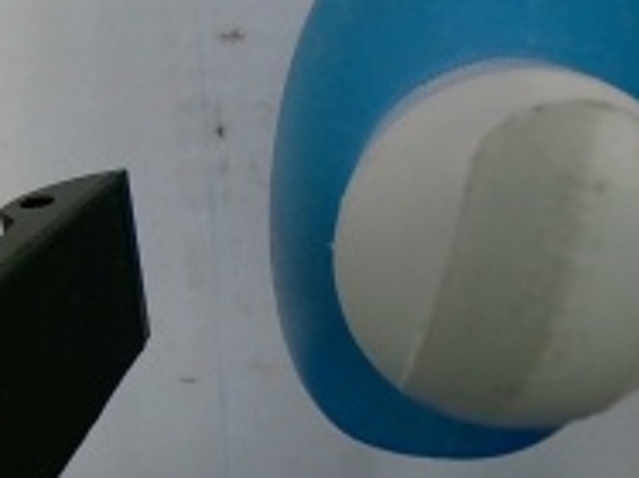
<question>Between the spot at pixel (22, 8) and the spot at pixel (128, 93), what's the distance in cm? Digits only.</question>
<answer>4.3</answer>
<question>What's the camera's distance to the white cap at (524, 240) in cm? Digits only.</question>
<answer>5.5</answer>
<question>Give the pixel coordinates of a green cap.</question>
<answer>no green cap in this image</answer>
